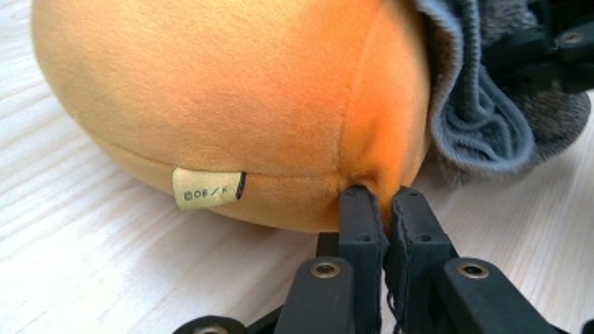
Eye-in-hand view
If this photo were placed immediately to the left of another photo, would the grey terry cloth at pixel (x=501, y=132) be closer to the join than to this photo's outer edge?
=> yes
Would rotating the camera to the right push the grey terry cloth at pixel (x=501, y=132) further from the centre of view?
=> no
